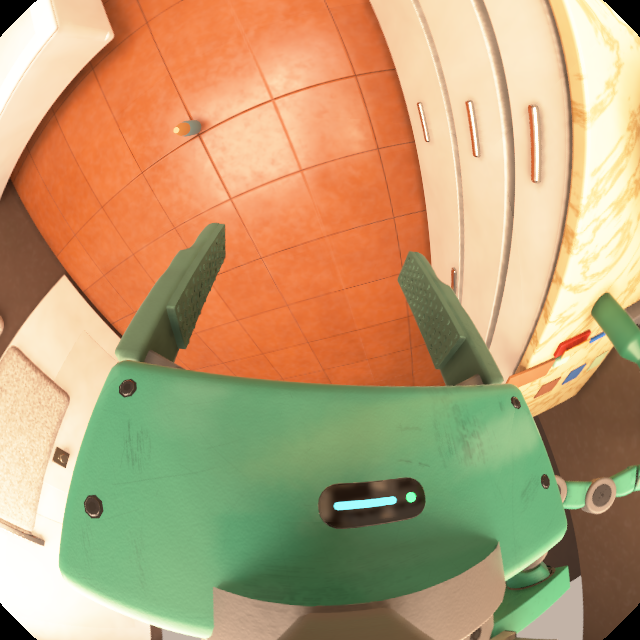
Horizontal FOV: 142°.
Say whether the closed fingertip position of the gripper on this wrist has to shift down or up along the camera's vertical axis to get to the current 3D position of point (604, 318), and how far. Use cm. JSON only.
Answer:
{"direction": "down", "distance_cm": 3.5}

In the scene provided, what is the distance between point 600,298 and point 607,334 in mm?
82

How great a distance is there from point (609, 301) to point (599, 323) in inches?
2.24

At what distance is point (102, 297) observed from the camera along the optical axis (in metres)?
1.33

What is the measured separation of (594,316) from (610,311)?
0.05 metres

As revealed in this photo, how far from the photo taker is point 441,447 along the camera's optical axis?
44 millimetres

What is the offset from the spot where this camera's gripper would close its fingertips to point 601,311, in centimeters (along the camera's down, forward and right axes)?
(2.0, 17.9, 61.9)

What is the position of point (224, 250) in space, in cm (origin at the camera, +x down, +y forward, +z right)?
(-3.9, 13.4, -5.4)

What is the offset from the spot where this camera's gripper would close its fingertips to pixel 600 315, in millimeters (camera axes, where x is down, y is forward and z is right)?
(29, 182, 620)

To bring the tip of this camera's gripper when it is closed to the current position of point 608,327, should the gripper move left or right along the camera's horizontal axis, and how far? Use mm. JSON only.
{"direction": "right", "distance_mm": 622}

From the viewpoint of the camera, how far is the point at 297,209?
3.559ft

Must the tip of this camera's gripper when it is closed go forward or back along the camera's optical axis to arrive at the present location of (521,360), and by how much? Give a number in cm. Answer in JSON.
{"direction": "forward", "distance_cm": 37.3}

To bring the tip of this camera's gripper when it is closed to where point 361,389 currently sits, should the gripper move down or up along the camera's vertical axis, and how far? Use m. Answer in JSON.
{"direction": "down", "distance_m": 0.053}

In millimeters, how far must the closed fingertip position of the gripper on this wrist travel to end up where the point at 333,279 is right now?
1237

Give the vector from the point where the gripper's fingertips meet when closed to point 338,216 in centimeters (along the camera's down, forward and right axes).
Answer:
(-43.7, 97.6, 8.6)

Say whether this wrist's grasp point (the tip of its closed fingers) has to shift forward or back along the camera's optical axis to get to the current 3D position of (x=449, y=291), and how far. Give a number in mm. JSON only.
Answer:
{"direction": "back", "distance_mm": 26}

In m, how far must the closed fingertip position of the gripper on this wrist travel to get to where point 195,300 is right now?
0.07

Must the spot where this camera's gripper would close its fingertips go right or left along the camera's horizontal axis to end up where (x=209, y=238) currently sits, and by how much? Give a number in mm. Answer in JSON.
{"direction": "left", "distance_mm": 52}

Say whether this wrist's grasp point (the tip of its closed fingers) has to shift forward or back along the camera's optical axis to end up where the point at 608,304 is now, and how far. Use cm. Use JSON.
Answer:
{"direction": "forward", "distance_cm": 16.2}

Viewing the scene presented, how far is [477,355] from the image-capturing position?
0.278 feet
